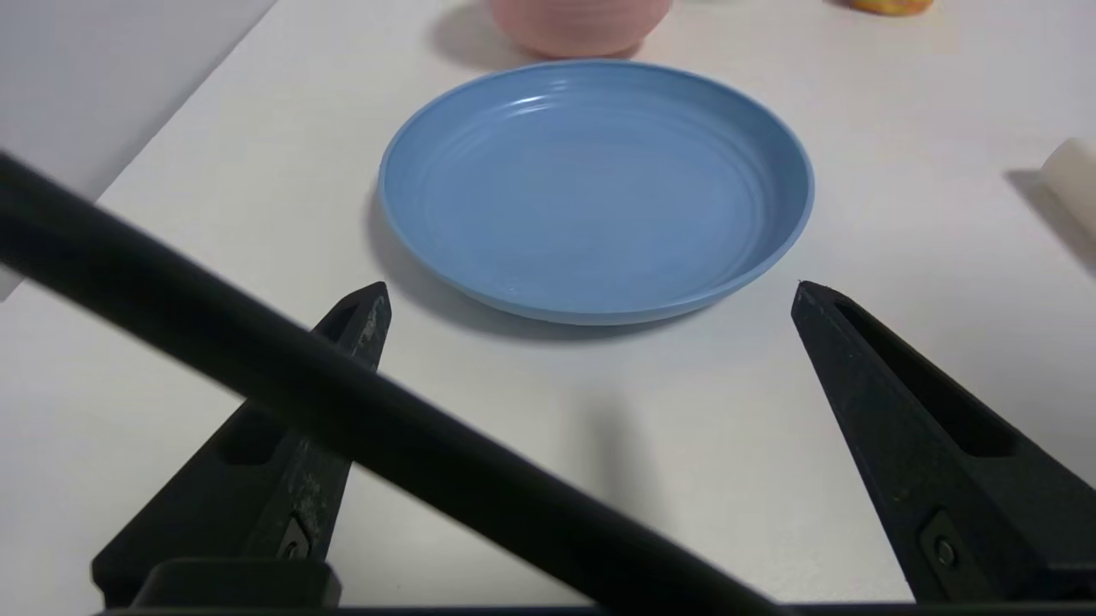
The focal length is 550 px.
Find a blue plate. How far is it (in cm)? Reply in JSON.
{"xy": [595, 188], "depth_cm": 28.5}
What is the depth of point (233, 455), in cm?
7.5
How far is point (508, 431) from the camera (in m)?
0.199
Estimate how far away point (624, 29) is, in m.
0.347
